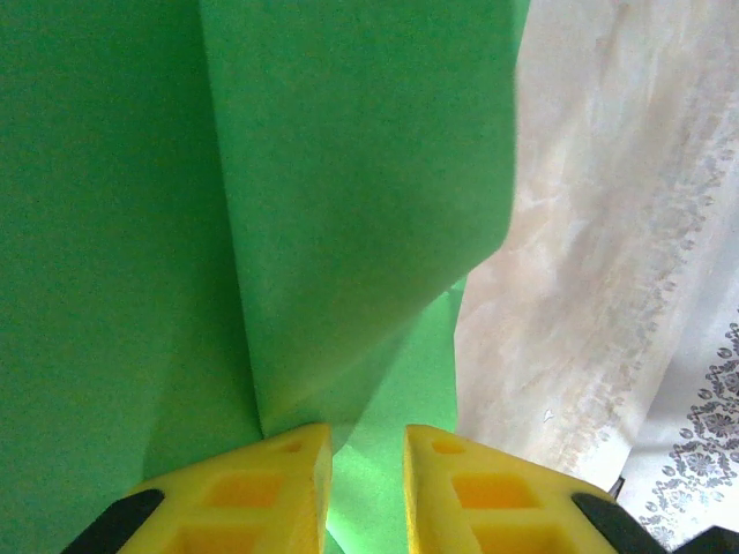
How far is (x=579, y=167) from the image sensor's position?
14.2cm

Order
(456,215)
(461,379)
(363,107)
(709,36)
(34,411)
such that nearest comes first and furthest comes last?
(34,411) < (363,107) < (456,215) < (461,379) < (709,36)

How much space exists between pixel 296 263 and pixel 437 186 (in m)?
0.035

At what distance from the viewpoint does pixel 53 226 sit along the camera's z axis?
48 millimetres

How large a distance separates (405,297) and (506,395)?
0.091 m

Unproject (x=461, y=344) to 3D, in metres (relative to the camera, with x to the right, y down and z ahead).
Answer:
(0.027, 0.018, 0.125)

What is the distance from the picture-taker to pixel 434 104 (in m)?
0.083

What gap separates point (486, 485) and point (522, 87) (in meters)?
0.084

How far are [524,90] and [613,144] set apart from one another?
0.073 metres

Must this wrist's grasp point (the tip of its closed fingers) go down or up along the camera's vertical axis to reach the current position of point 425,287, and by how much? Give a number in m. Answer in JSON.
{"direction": "up", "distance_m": 0.033}

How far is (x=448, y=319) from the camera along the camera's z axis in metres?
0.110

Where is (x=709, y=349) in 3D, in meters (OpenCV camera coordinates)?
(0.448, 0.088, 0.579)

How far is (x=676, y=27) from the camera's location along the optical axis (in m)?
0.160

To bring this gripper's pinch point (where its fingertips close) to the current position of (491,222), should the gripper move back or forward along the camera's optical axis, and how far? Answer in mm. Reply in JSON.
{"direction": "forward", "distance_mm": 18}

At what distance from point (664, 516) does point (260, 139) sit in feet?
2.557

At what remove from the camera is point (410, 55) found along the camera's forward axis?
7.6 centimetres

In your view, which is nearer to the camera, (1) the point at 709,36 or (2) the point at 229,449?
(2) the point at 229,449

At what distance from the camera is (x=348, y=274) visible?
0.083 m

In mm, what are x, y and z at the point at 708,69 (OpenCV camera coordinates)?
(162, -99, 211)

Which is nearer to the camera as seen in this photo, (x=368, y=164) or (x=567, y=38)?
(x=368, y=164)

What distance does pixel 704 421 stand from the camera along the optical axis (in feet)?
1.913

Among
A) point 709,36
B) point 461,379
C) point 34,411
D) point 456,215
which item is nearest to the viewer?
point 34,411

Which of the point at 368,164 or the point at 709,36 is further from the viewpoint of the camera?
the point at 709,36

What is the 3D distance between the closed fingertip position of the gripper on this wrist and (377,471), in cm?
2.0

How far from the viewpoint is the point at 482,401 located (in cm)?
15.1

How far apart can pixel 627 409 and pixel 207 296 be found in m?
0.462

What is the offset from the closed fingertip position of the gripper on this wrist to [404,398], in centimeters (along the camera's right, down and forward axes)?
(0.9, -0.6, 1.4)
